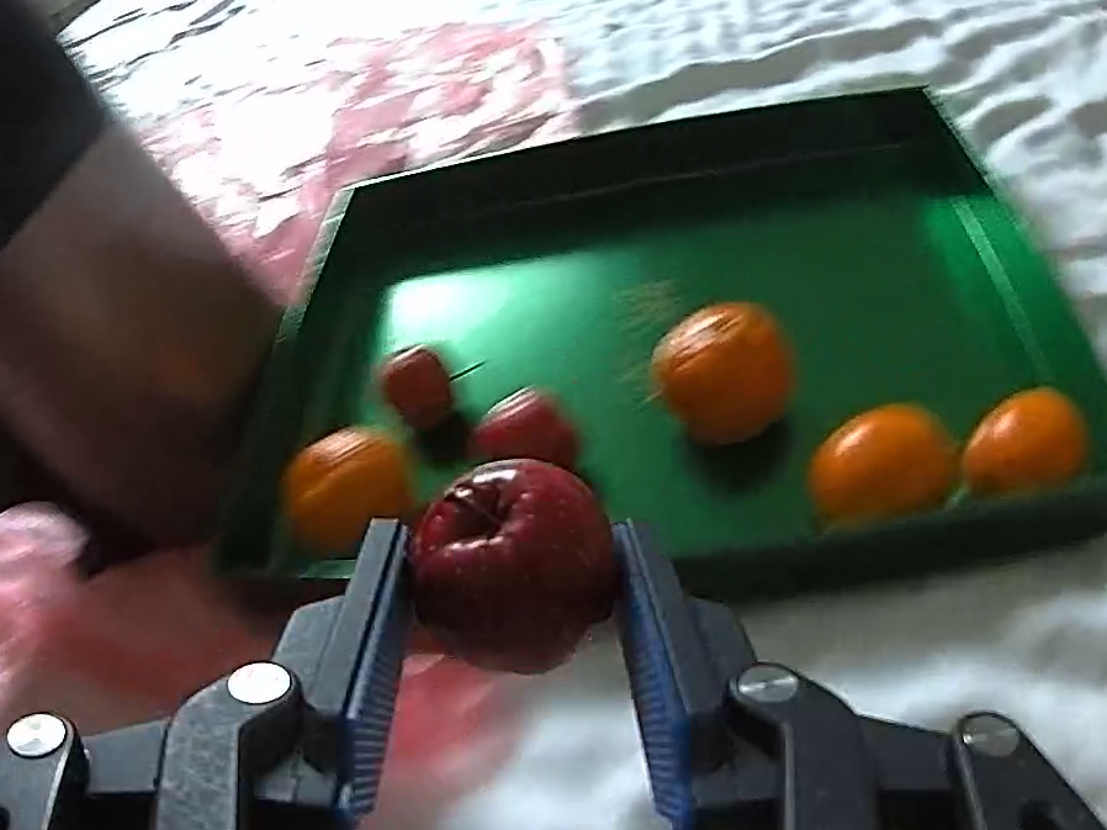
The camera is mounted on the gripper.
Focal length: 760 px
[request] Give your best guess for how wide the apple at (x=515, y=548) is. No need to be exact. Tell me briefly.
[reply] The apple at (x=515, y=548) has a width of 0.03 meters.
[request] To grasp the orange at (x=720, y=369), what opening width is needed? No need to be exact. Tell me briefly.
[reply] The breadth of the orange at (x=720, y=369) is about 0.04 meters.
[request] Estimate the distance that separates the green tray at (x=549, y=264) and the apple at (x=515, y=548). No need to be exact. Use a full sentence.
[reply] In the real scene, the green tray at (x=549, y=264) and the apple at (x=515, y=548) are separated by 0.25 meters, point to point.
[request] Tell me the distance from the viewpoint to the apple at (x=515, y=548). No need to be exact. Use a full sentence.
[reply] The estimated depth of the apple at (x=515, y=548) from the camera is 0.10 meters.
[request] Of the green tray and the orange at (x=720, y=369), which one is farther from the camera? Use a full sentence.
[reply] Between the orange at (x=720, y=369) and the green tray, the one lying at greater depth is the green tray.
